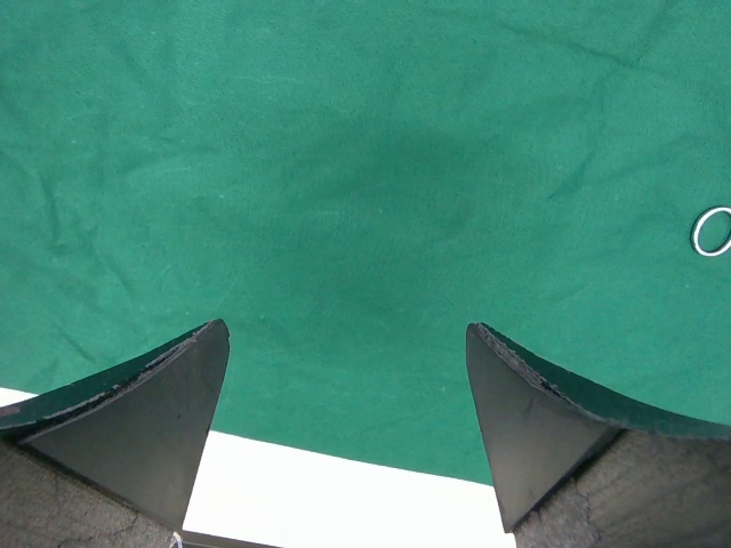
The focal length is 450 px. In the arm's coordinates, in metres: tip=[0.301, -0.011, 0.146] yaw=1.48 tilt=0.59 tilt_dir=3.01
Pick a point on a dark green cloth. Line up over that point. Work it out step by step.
Dark green cloth: pixel (348, 179)
Where the gripper would land: (352, 244)
Error right in the image ≈ -0.002 m
Error up in the image ≈ 0.039 m
Image right, in the arm's axes = (cos(yaw), sin(yaw)) = (cos(1.48), sin(1.48)) = (0.091, 0.996)
Image up, in the arm's axes = (-sin(yaw), cos(yaw)) = (-0.996, 0.091)
Move = error right × image right + error up × image up = -0.002 × (0.091, 0.996) + 0.039 × (-0.996, 0.091) = (-0.039, 0.002) m
Target = tip + move = (0.301, -0.011) + (-0.039, 0.002) = (0.262, -0.009) m
Distance to move = √((-0.039)² + 0.002²) = 0.039 m
Already lined up (within 0.02 m)? 0.039 ≥ 0.02, so no
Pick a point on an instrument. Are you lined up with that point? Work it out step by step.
Instrument: pixel (712, 211)
Where the gripper would land: (352, 244)
Error right in the image ≈ 0.219 m
Error up in the image ≈ 0.021 m
Image right, in the arm's axes = (cos(yaw), sin(yaw)) = (cos(1.48), sin(1.48)) = (0.091, 0.996)
Image up, in the arm's axes = (-sin(yaw), cos(yaw)) = (-0.996, 0.091)
Move = error right × image right + error up × image up = 0.219 × (0.091, 0.996) + 0.021 × (-0.996, 0.091) = (-0.001, 0.220) m
Target = tip + move = (0.301, -0.011) + (-0.001, 0.220) = (0.300, 0.209) m
Distance to move = √((-0.001)² + 0.220²) = 0.220 m
Lined up (within 0.02 m)? 0.220 ≥ 0.02, so no
